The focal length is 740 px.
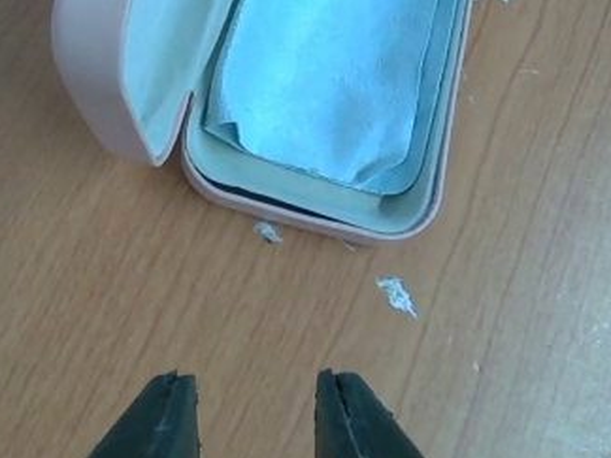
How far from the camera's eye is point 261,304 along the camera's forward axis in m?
0.194

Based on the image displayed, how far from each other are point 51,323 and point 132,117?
0.069 m

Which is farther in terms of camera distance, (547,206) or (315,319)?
(547,206)

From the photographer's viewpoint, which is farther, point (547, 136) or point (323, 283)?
point (547, 136)

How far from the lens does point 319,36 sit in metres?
0.205

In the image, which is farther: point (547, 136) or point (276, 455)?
point (547, 136)

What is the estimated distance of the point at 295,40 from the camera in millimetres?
200

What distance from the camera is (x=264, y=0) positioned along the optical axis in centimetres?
19.3

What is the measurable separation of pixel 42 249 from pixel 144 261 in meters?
0.026

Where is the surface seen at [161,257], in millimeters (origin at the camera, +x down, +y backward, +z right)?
(7, -191, -37)

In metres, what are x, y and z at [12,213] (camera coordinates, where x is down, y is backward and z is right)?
(-0.004, -0.185, -0.075)

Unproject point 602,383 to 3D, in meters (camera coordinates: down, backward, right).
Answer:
(0.041, -0.210, 0.080)

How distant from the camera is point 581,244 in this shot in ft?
0.712

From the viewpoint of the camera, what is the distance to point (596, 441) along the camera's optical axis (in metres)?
0.207

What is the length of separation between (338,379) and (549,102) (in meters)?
0.160

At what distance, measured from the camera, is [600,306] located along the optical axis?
8.45 inches

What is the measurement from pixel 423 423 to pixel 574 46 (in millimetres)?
123

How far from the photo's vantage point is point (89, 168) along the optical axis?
7.53 inches

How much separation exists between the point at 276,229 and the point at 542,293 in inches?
2.99

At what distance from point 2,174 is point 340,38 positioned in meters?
0.100

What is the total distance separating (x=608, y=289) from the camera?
0.216 meters
